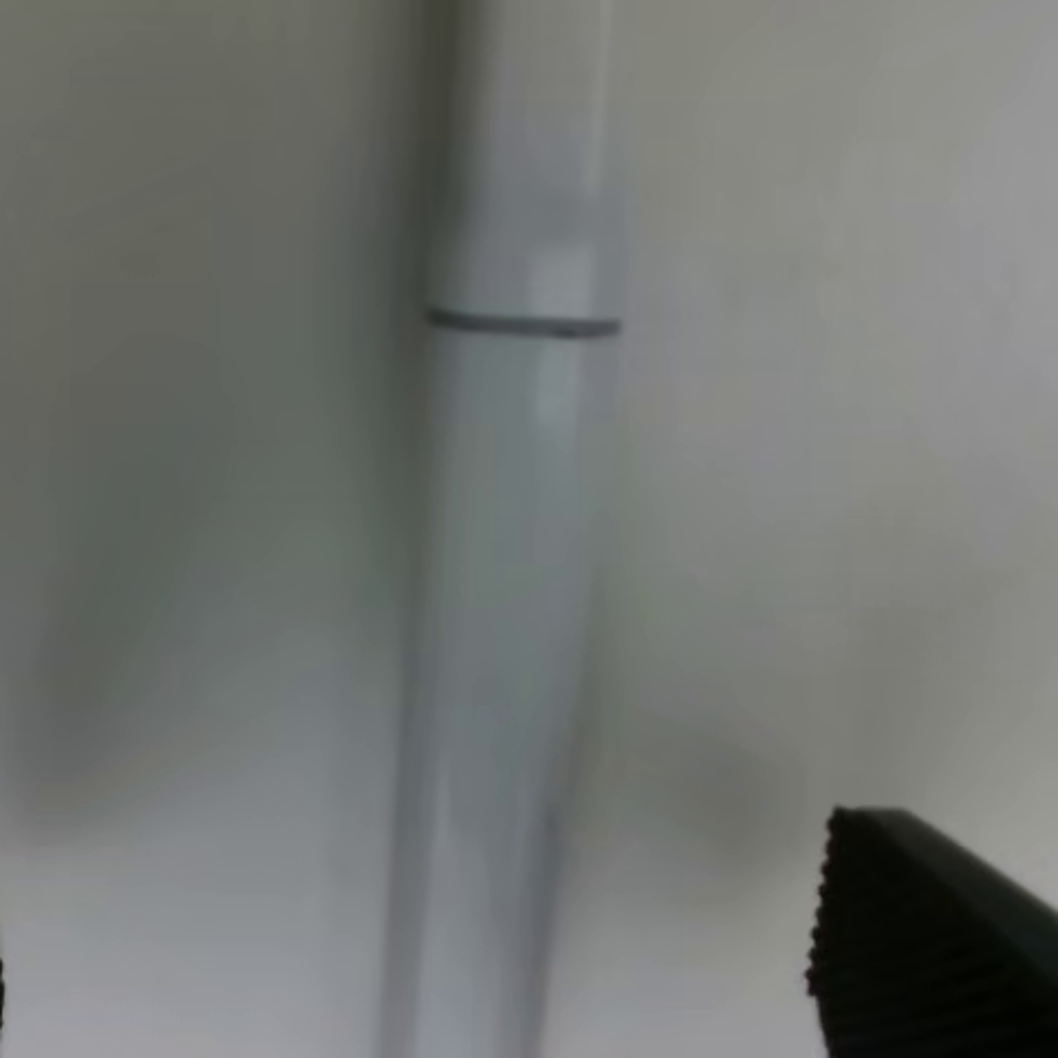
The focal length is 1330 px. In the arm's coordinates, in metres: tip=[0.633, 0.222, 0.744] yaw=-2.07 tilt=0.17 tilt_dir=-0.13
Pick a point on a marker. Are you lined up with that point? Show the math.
Marker: at (508, 662)
Where the gripper would land: (402, 843)
Offset right in the image ≈ 0.010 m
Offset up in the image ≈ 0.018 m
Image right, in the arm's axes = (cos(yaw), sin(yaw)) = (cos(-2.07), sin(-2.07)) = (-0.479, -0.878)
Image up, in the arm's axes = (-sin(yaw), cos(yaw)) = (0.878, -0.479)
Move = offset right × image right + offset up × image up = 0.010 × (-0.479, -0.878) + 0.018 × (0.878, -0.479) = (0.011, -0.017) m
New position = tip + move = (0.633, 0.222) + (0.011, -0.017) = (0.644, 0.205) m
Length of the move = √(0.011² + (-0.017)²) = 0.02025 m
Lined up (within 0.02 m)? 0.02025 ≥ 0.02, so no
